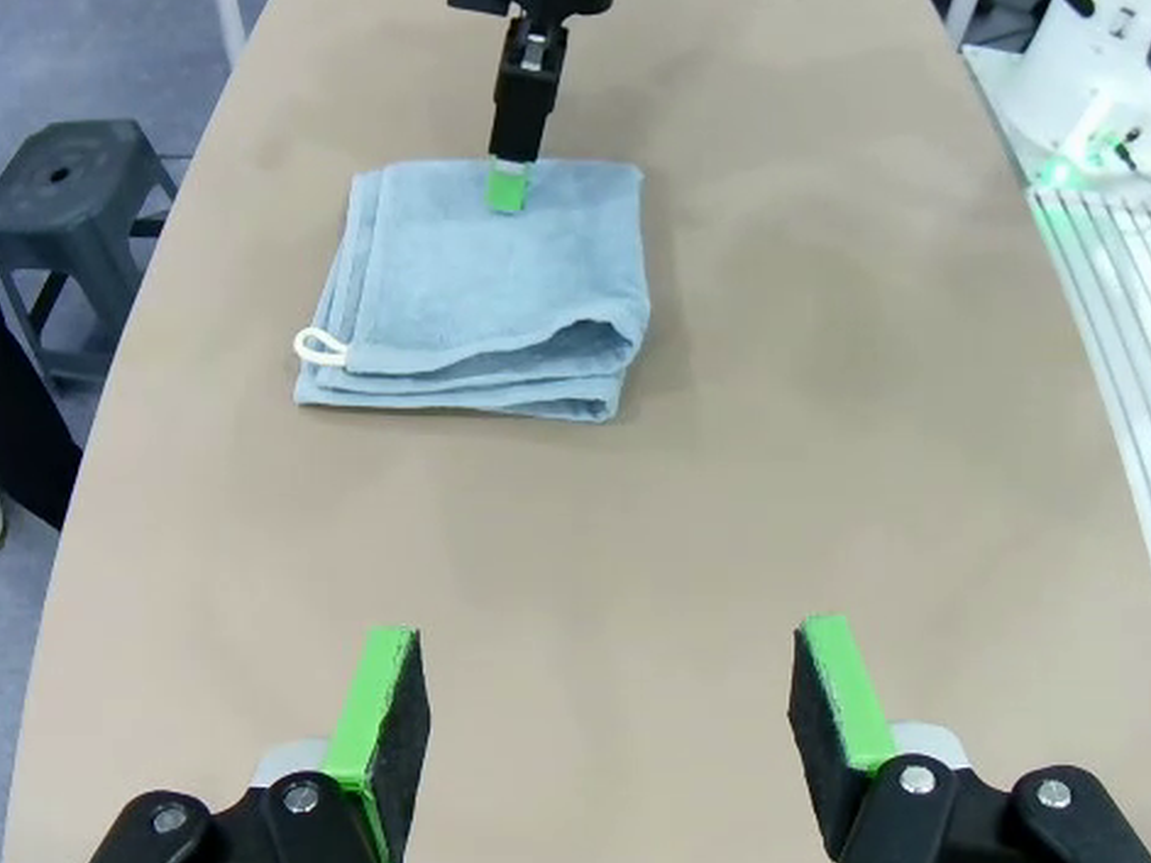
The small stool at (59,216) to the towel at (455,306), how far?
About 103.9 centimetres, straight-line.
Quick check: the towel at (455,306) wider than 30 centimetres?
nope
